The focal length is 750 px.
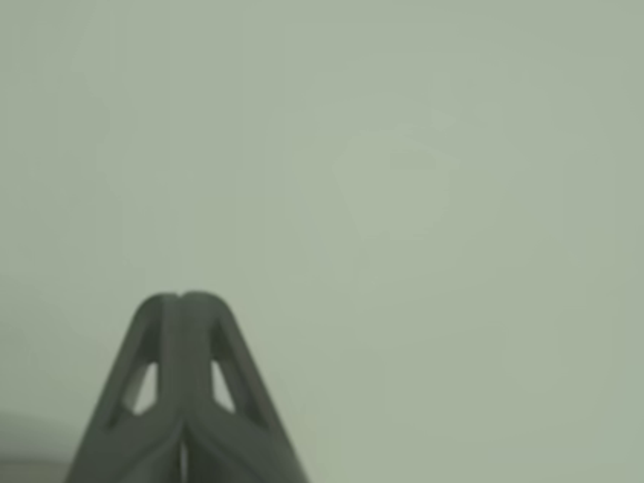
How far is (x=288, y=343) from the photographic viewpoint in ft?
2.21

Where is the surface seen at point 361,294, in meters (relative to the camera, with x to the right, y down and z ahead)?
(0.031, 0.045, 0.646)

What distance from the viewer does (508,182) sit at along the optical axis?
0.59m

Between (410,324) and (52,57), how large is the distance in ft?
1.21

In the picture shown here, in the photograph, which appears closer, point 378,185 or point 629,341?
point 378,185

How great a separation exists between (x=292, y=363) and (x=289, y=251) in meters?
0.12

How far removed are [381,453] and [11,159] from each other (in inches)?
17.70

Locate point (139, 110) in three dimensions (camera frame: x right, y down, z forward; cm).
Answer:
(-13.4, -9.6, 53.8)

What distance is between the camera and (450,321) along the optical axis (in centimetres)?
66.2

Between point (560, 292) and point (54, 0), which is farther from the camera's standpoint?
point (560, 292)

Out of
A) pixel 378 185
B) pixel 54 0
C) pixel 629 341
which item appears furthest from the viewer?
pixel 629 341

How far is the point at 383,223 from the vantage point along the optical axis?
60.7 centimetres

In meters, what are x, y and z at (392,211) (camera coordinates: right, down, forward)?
(0.052, -0.023, 0.600)

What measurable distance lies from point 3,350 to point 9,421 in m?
0.10

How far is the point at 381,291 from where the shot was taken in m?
0.65

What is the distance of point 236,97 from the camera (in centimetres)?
53.8

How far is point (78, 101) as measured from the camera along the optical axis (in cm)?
53.0

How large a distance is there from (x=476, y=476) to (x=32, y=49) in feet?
1.88

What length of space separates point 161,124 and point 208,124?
0.117 feet

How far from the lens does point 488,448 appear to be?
0.75 metres

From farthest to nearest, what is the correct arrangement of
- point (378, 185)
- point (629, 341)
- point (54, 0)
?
1. point (629, 341)
2. point (378, 185)
3. point (54, 0)

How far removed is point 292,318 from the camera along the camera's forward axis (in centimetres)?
65.7
